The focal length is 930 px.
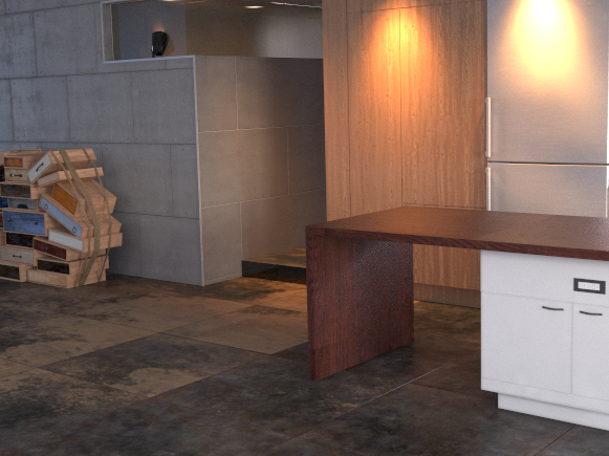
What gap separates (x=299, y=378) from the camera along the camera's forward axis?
19.0ft

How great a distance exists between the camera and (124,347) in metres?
6.62

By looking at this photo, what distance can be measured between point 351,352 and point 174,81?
3.72m

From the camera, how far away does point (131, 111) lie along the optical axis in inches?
356

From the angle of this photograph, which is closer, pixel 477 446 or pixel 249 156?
pixel 477 446

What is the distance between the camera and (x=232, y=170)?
8.93 meters

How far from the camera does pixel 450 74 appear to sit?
738cm

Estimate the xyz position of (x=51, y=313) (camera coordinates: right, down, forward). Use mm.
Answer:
(-2106, 716, 7725)

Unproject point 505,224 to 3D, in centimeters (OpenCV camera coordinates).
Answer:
(118, -2, 544)

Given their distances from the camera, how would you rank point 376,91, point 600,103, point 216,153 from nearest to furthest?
point 600,103 < point 376,91 < point 216,153

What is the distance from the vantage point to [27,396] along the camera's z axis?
556 centimetres

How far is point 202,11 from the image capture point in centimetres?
875

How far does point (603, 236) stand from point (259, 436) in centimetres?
209

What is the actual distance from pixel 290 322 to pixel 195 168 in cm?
208

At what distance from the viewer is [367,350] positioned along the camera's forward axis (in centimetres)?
615

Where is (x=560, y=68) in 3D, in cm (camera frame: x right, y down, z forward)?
(186, -116, 675)

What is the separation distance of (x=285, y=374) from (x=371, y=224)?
111cm

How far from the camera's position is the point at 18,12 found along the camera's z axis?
32.7 ft

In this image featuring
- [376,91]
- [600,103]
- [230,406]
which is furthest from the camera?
[376,91]

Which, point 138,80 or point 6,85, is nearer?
point 138,80

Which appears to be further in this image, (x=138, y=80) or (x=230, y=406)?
(x=138, y=80)

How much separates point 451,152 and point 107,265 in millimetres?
3646

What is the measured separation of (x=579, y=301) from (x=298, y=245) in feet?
17.4
